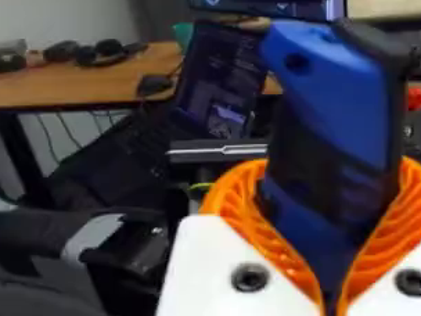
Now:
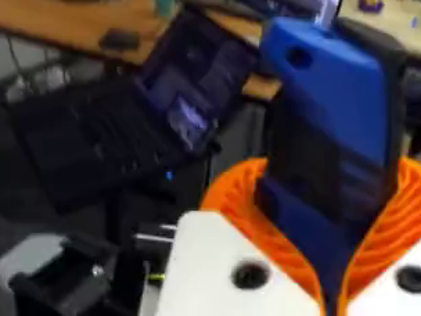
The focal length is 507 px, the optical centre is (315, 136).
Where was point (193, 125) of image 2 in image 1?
[232, 121]
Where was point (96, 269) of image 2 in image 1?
[156, 229]
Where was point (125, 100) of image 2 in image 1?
[167, 124]
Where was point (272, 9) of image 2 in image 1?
[282, 9]
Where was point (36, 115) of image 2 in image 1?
[93, 160]
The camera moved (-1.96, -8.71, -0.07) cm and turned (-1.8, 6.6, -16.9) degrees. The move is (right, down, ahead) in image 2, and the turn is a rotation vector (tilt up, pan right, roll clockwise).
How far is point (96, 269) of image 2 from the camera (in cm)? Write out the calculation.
In image 1: (156, 229)
Lens distortion: small
With the camera's turn undone = (156, 229) rotated by (1.8, -6.6, 16.9) degrees = (72, 156)
Shift in y = 156 − 269 = -113 px
Pixels from centre = 156 − 136 = 20 px
Depth = (focal length × move down − pixels from centre × move ahead) / shift = (507 × (-8.71) − 20 × (-0.07)) / (-113) = (-4415.97 − (-1.4)) / (-113) = -4414.57 / (-113) = 39.1 cm
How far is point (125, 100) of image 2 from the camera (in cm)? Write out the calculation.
In image 1: (167, 124)
Lens distortion: small
With the camera's turn undone = (167, 124) rotated by (1.8, -6.6, 16.9) degrees = (114, 54)
Shift in y = 54 − 100 = -46 px
Pixels from centre = 54 − 136 = -82 px
Depth = (focal length × move down − pixels from centre × move ahead) / shift = (507 × (-8.71) − (-82) × (-0.07)) / (-46) = (-4415.97 − 5.74) / (-46) = -4421.71 / (-46) = 96.1 cm
